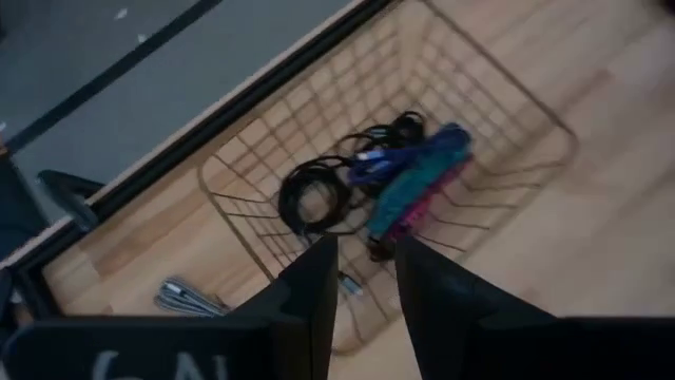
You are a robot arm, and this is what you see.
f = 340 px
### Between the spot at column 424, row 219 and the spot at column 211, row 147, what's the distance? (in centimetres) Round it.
29 cm

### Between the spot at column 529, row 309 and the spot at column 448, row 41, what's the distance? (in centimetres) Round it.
46 cm

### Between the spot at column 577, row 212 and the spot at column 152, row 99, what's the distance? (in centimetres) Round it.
157 cm

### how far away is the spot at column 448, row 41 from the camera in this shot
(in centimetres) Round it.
45 cm

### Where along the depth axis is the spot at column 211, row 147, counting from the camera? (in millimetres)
447 mm

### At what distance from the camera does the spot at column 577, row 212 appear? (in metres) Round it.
0.40 m

